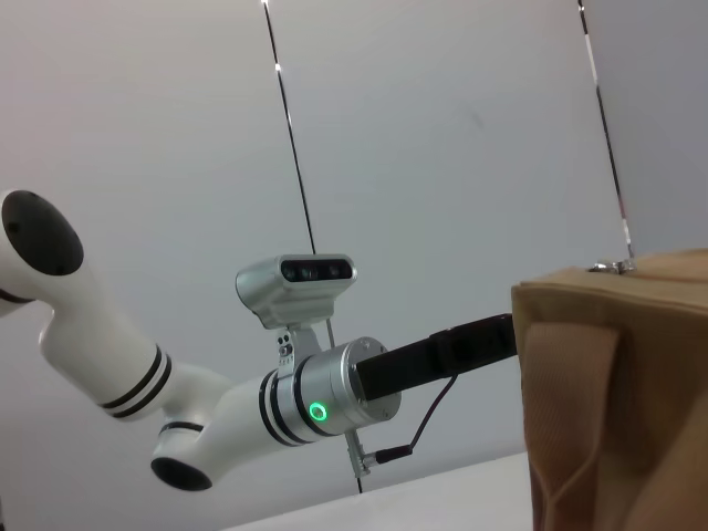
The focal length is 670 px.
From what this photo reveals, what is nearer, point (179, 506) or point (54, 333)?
point (54, 333)

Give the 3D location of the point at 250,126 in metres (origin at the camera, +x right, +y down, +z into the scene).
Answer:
(-0.138, -0.175, 0.837)

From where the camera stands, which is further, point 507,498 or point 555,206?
point 555,206

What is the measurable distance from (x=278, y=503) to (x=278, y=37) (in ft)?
1.893

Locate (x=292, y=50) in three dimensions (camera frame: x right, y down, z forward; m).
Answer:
(-0.086, -0.272, 0.844)

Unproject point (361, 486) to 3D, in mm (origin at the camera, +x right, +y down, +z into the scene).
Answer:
(0, 272, 835)

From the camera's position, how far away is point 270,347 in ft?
2.733

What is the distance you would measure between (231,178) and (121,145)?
13.6 centimetres

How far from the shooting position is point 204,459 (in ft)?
1.632

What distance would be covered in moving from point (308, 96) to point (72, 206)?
0.314 metres

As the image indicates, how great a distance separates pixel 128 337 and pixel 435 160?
494 millimetres

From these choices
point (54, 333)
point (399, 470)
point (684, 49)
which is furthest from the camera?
point (399, 470)

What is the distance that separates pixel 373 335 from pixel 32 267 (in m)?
0.474

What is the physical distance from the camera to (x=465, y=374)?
0.863 meters

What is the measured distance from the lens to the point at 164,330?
2.680ft

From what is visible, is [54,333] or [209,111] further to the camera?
[209,111]

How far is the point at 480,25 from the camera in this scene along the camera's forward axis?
87.5 cm

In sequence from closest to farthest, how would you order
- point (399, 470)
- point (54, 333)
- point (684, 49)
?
point (54, 333) < point (684, 49) < point (399, 470)

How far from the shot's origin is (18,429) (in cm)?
78.6

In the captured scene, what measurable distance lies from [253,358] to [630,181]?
53.2 centimetres

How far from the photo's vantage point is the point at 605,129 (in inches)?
35.20

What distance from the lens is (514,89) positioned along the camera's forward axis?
0.880 metres

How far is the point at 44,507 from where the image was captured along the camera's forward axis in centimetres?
78.7
